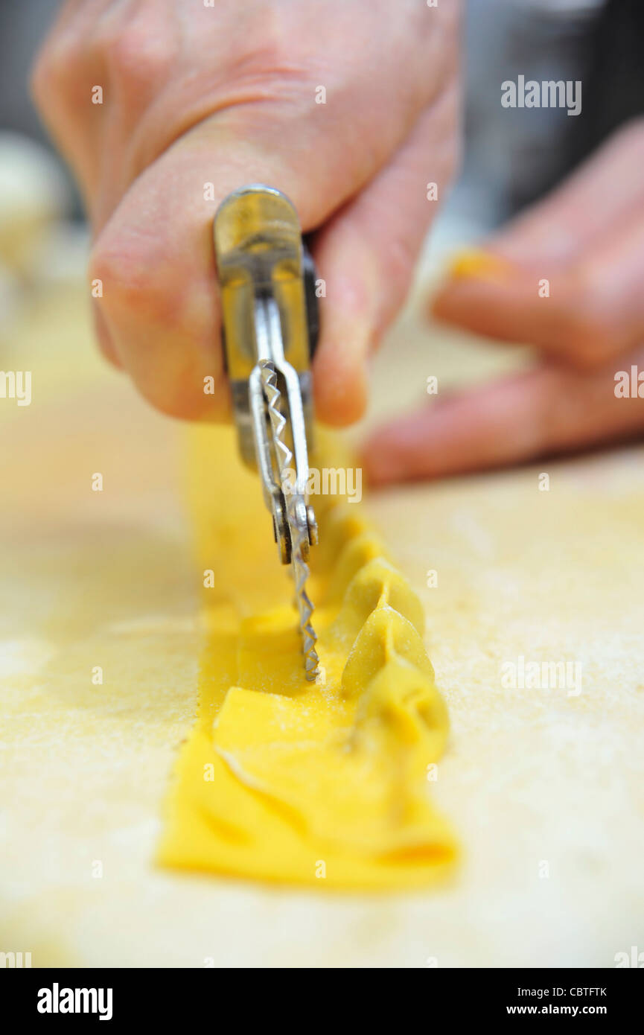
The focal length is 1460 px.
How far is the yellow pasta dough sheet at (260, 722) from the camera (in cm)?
21.5
